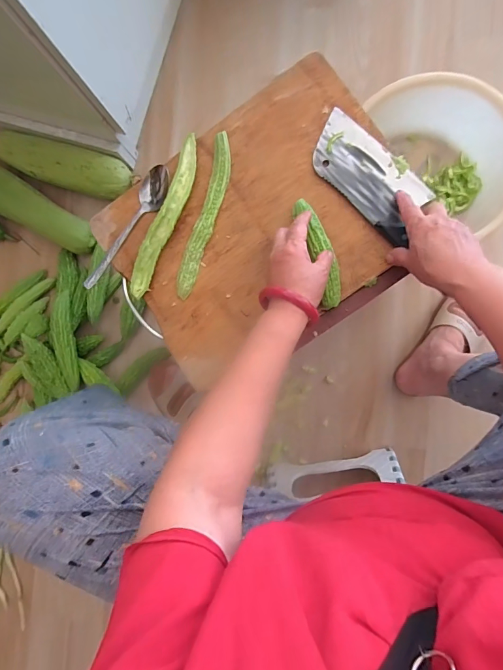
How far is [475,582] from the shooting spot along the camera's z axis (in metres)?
0.226

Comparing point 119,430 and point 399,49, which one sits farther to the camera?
point 399,49

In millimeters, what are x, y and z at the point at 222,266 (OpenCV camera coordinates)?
(-40, -93, 512)

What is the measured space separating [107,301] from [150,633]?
63.3 cm

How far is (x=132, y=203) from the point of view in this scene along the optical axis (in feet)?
1.734

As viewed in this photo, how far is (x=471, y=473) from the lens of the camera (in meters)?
0.414

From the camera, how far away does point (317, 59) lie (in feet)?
1.626

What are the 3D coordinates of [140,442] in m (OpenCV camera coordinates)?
(-0.119, 0.115, 0.400)

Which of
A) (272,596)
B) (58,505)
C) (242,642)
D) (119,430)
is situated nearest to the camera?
(242,642)

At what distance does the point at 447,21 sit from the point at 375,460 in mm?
817

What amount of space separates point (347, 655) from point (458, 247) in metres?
0.360

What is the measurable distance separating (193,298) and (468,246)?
334 millimetres

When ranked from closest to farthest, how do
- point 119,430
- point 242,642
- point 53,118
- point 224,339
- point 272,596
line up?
point 242,642, point 272,596, point 119,430, point 224,339, point 53,118

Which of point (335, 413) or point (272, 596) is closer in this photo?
point (272, 596)

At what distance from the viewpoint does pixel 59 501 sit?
333mm

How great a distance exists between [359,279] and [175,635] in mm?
411

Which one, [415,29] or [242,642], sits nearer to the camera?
[242,642]

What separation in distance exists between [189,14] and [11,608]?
126.2cm

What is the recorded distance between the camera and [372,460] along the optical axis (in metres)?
0.660

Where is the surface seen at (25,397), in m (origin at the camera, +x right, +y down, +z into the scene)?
(-0.474, 0.131, 0.787)

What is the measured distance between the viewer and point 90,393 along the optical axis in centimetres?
54.0

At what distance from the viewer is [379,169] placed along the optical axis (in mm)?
479

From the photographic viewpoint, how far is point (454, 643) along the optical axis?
19.9 cm
